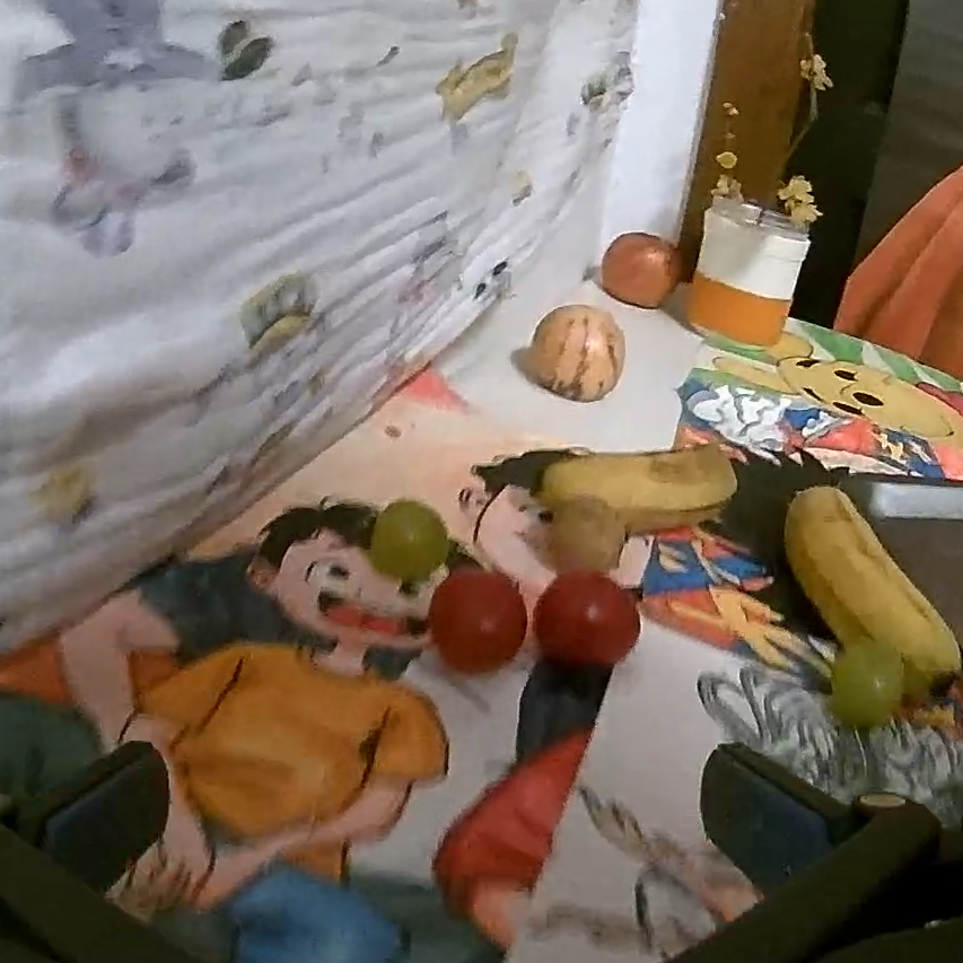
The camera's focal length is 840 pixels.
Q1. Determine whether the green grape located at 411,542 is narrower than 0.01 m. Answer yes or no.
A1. no

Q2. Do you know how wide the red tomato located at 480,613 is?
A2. 0.029 m

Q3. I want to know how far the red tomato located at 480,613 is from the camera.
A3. 0.237 m

